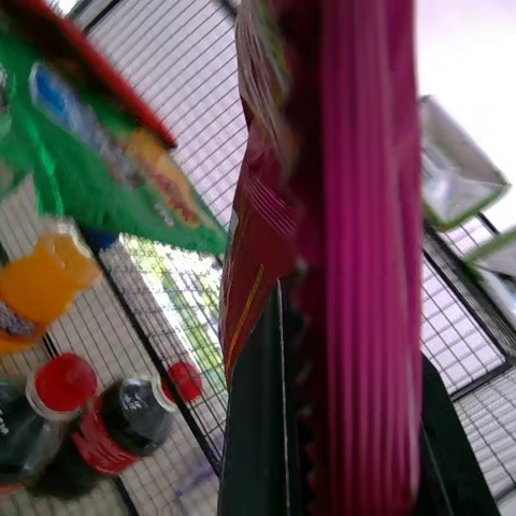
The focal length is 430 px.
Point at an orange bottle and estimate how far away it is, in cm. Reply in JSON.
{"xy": [34, 289], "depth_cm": 33.0}
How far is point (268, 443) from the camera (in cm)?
6.0
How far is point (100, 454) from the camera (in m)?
0.30
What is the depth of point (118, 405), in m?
0.30
